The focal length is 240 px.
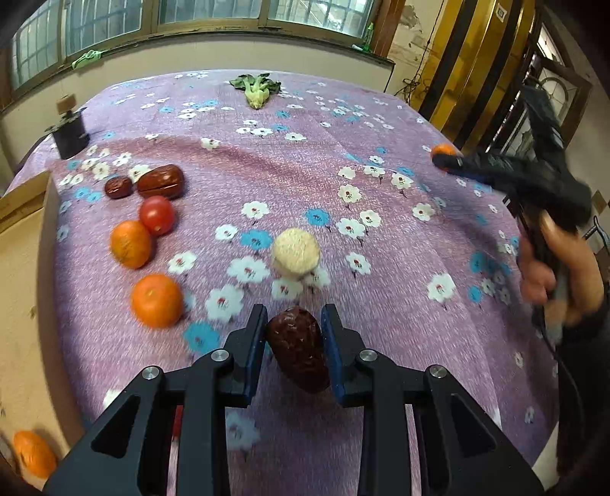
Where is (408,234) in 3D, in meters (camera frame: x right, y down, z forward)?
(0.105, -0.015, 0.197)

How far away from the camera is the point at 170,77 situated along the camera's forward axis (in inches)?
16.38

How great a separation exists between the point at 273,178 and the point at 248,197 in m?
0.036

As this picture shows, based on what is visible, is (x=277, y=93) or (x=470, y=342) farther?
(x=277, y=93)

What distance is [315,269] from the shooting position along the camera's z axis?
0.552 feet

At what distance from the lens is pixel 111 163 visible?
191mm

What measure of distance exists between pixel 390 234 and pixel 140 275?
0.206 meters

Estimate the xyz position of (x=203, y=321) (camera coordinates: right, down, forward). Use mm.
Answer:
(-54, 43, 131)

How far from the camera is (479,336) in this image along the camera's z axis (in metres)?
0.155

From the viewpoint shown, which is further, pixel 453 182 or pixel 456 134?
pixel 456 134

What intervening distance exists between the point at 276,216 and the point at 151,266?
10.6 cm

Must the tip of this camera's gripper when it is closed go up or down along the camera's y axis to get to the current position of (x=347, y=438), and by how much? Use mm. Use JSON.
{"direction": "down", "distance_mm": 75}

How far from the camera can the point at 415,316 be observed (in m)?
0.158

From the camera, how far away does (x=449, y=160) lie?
0.188 metres

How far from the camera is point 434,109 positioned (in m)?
1.047

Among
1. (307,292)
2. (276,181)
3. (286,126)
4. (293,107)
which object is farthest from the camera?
(293,107)

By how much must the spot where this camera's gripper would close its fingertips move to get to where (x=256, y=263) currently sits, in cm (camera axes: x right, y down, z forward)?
(-2.5, -2.6, 3.2)

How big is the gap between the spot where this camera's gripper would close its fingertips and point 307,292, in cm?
2.8

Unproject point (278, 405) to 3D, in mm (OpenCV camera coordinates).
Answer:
(-8, 86, 110)

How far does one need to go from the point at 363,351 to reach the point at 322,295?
0.078m

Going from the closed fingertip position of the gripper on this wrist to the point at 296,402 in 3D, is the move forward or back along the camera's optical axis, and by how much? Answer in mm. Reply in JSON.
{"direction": "back", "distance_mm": 18}

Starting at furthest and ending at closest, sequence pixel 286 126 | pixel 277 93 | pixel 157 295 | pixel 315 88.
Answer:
pixel 315 88, pixel 277 93, pixel 286 126, pixel 157 295

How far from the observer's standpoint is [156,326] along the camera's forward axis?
4.42 inches

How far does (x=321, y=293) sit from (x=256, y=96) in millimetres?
328

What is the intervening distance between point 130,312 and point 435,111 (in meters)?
1.588

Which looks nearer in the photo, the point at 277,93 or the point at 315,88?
the point at 277,93

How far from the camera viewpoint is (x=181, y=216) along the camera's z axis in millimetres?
175
